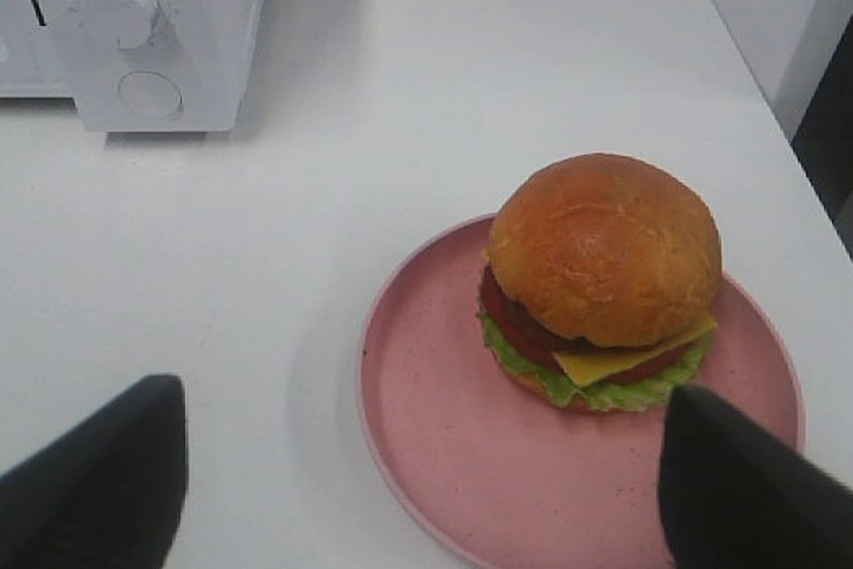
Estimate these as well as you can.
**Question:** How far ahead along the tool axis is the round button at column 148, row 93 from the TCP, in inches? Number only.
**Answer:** 15.0

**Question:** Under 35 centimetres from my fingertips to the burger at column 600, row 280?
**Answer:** yes

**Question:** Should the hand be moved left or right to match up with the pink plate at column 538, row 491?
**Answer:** right

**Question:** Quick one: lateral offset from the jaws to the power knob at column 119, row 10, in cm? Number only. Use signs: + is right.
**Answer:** -15.6

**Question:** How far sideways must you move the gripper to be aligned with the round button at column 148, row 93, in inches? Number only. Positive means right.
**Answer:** -6.3

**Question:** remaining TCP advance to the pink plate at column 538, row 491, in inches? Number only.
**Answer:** 7.4

